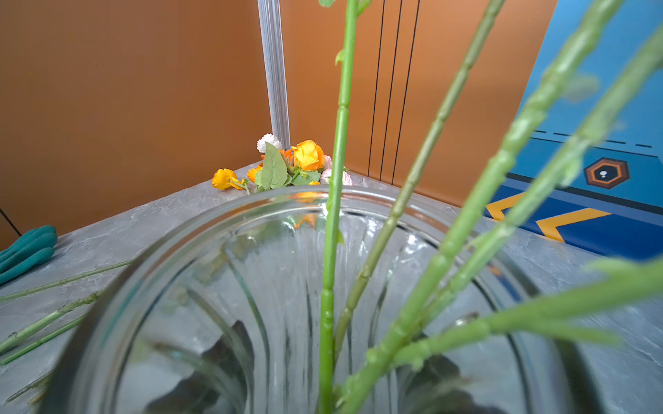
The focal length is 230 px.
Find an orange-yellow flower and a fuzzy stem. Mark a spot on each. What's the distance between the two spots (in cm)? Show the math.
Orange-yellow flower: pixel (309, 157), depth ≈ 47.0 cm
Fuzzy stem: pixel (378, 363), depth ≈ 6.6 cm
Difference in the image plane ≈ 13.4 cm
Depth difference = 47.0 - 6.6 = 40.4 cm
Straight-line distance = √(difference in the image plane² + depth difference²) = √(13.4² + 40.4²) = 42.6 cm
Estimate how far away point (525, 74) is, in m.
0.39
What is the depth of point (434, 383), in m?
0.07
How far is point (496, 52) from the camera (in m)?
0.40
